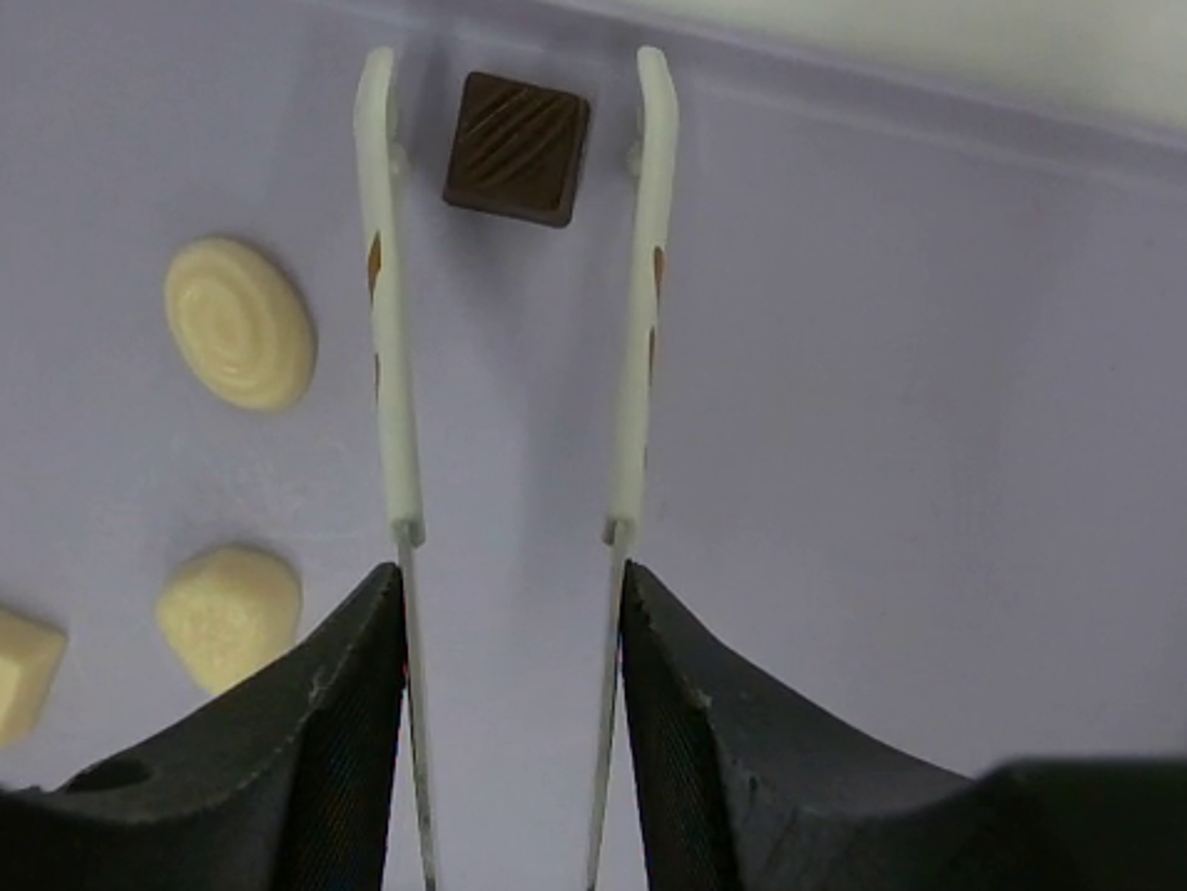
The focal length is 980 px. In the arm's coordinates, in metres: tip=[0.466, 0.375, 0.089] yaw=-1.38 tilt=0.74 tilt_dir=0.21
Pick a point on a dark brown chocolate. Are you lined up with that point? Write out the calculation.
Dark brown chocolate: pixel (521, 150)
Spot straight below the gripper: (520, 506)
Error right in the picture ≈ 0.002 m
Error up in the picture ≈ 0.074 m
Picture right, in the arm's axes = (cos(yaw), sin(yaw)) = (cos(-1.38), sin(-1.38)) = (0.190, -0.982)
Picture up, in the arm's axes = (-sin(yaw), cos(yaw)) = (0.982, 0.190)
Move = error right × picture right + error up × picture up = 0.002 × (0.190, -0.982) + 0.074 × (0.982, 0.190) = (0.073, 0.012) m
Goal = tip + move = (0.466, 0.375) + (0.073, 0.012) = (0.539, 0.387) m
Length of the move = √(0.073² + 0.012²) = 0.074 m
Lined up (within 0.02 m)? 0.074 ≥ 0.02, so no
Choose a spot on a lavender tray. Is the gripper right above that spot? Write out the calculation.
Lavender tray: pixel (926, 404)
Spot straight below the gripper: (520, 506)
Error right in the picture ≈ 0.090 m
Error up in the picture ≈ 0.021 m
Picture right, in the arm's axes = (cos(yaw), sin(yaw)) = (cos(-1.38), sin(-1.38)) = (0.190, -0.982)
Picture up, in the arm's axes = (-sin(yaw), cos(yaw)) = (0.982, 0.190)
Move = error right × picture right + error up × picture up = 0.090 × (0.190, -0.982) + 0.021 × (0.982, 0.190) = (0.038, -0.084) m
Goal = tip + move = (0.466, 0.375) + (0.038, -0.084) = (0.504, 0.291) m
Length of the move = √(0.038² + (-0.084)²) = 0.092 m
Lined up (within 0.02 m)? 0.092 ≥ 0.02, so no
